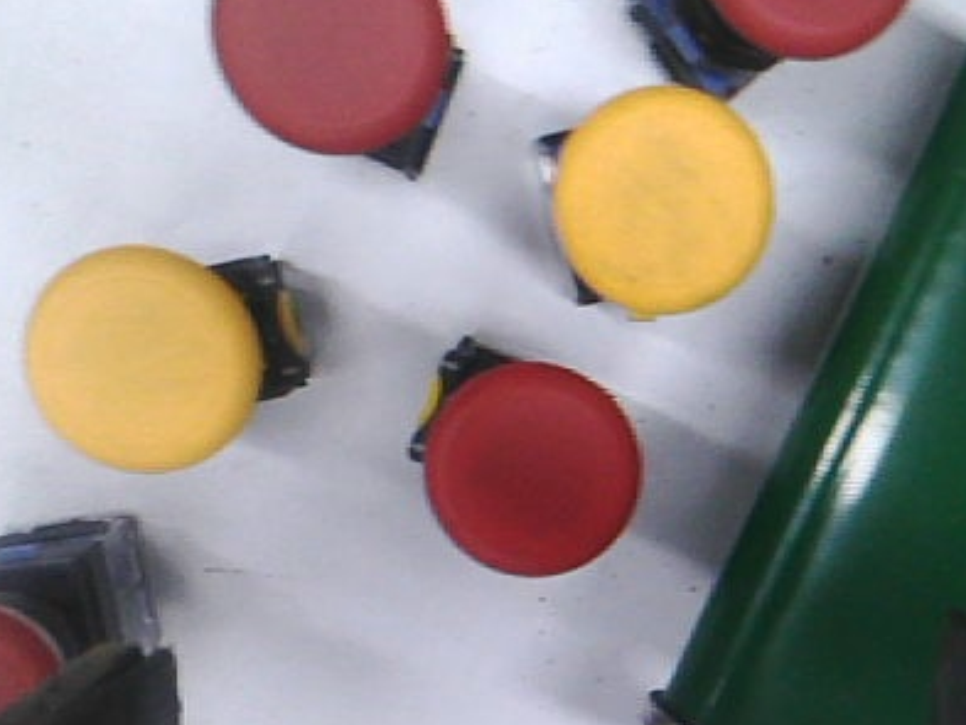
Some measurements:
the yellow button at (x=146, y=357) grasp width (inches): 1.5
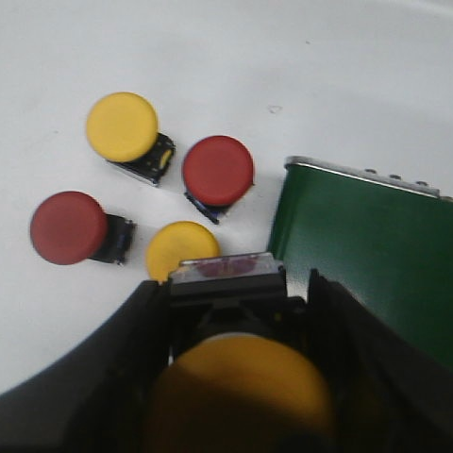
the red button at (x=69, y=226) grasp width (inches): 1.5
